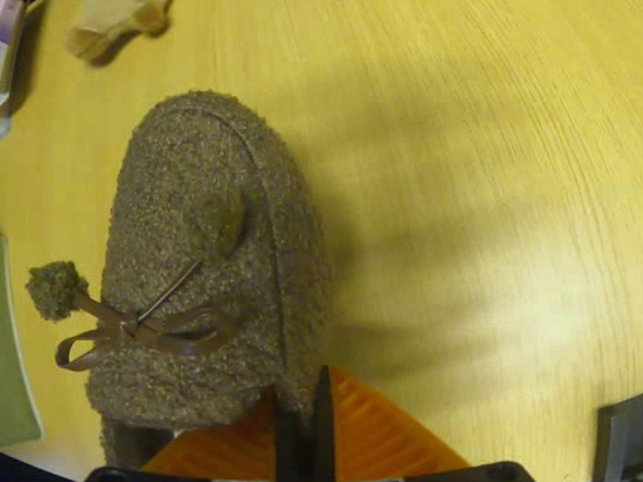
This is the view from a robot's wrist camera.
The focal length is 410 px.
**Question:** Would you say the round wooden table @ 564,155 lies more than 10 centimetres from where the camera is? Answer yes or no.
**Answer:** Yes.

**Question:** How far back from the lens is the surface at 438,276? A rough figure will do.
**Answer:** 24 centimetres.

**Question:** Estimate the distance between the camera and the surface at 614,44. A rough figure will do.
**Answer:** 21 centimetres.

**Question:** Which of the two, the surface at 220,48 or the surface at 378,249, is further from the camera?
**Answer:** The surface at 220,48.

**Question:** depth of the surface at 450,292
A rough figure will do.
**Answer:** 24 centimetres.

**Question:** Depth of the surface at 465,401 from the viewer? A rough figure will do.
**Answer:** 22 centimetres.

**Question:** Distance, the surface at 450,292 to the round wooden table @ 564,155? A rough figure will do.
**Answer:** 12 centimetres.

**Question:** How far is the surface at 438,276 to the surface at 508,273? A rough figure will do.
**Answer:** 4 centimetres.

